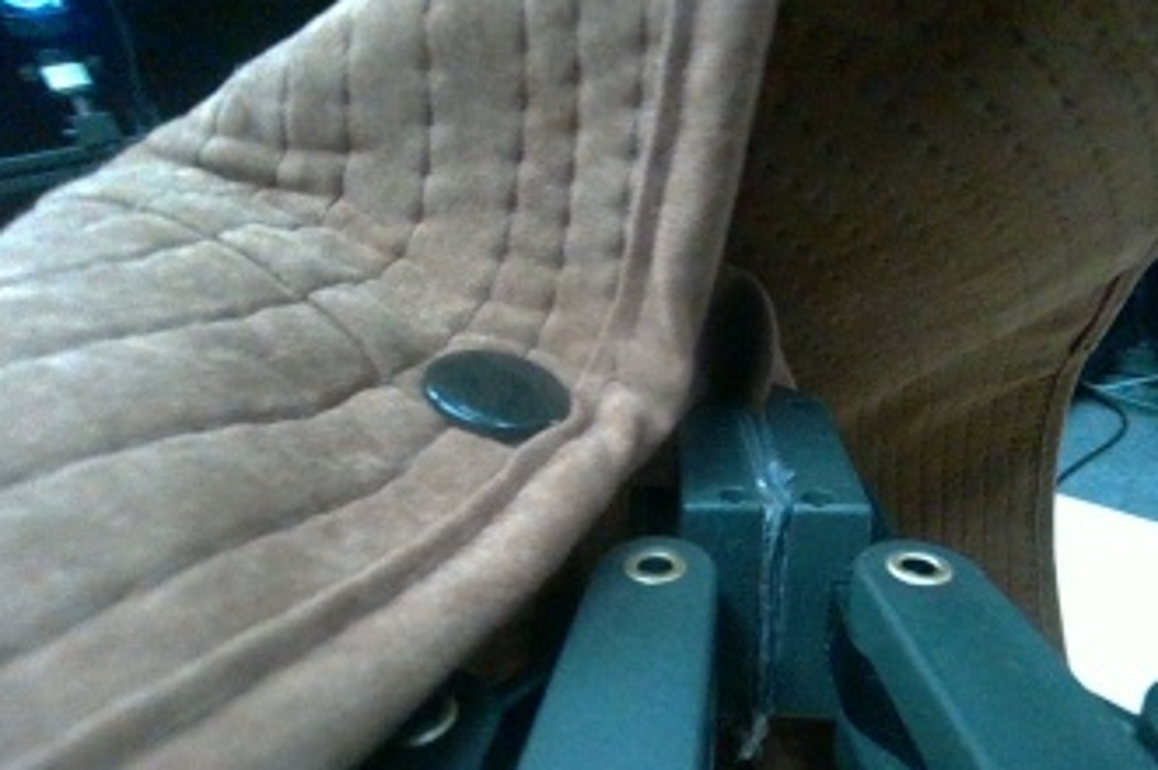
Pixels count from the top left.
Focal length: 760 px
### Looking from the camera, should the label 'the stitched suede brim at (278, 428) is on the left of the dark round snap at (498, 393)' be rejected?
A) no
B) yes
A) no

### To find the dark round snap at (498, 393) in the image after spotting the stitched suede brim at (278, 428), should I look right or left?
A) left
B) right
B) right

